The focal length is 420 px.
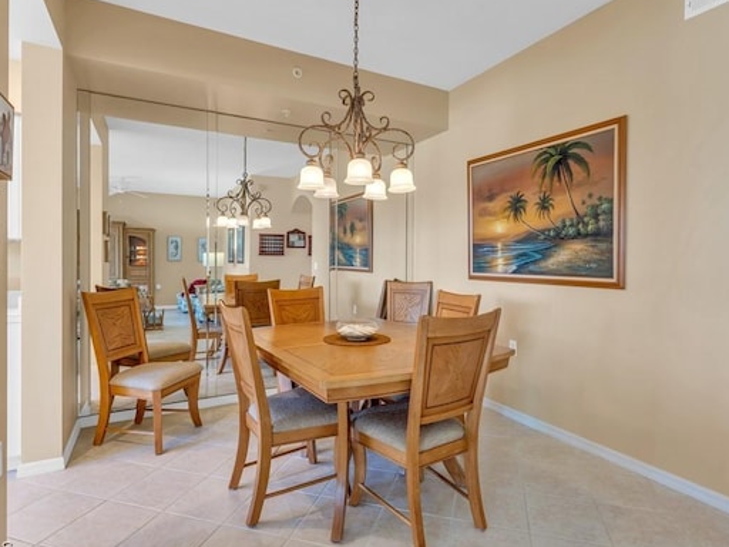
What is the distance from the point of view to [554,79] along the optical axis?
117 inches

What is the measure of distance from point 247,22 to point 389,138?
184cm

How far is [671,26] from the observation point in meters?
2.30

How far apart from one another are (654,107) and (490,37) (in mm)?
1256

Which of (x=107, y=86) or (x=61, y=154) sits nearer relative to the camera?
(x=61, y=154)

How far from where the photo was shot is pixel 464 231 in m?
3.82

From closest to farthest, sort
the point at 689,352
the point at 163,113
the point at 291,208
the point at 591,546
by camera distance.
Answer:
the point at 591,546 → the point at 689,352 → the point at 163,113 → the point at 291,208

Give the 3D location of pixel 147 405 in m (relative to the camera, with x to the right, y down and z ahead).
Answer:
(-1.70, 1.03, 3.34)

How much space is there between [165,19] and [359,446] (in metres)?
3.00

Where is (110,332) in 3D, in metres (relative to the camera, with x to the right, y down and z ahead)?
(-1.74, 0.40, 2.92)

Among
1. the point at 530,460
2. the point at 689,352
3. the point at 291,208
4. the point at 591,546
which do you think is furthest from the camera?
the point at 291,208

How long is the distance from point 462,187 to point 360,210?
1362 millimetres

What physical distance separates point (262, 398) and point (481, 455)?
159 centimetres

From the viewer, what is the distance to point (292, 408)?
2144mm

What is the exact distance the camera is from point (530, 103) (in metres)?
3.16

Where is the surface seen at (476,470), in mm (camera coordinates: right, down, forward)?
(514, 904, 1945)

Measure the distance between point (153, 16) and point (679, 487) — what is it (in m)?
4.31

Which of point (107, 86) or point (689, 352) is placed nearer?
point (689, 352)

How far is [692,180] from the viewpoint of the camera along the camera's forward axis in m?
2.23

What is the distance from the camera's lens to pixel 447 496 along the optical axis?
2251 mm

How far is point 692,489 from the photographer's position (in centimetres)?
226

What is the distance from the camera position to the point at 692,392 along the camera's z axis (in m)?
2.26

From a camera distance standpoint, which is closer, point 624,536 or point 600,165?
point 624,536
